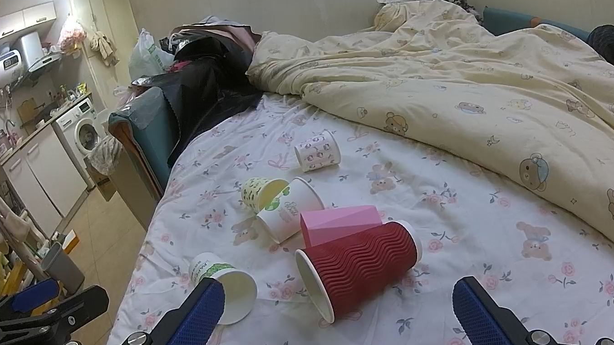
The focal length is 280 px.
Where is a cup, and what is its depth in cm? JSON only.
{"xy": [343, 272], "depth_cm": 26.6}
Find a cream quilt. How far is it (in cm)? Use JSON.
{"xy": [532, 106], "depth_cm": 44.6}
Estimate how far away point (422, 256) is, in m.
0.34
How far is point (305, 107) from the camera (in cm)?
79.4
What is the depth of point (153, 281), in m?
0.36
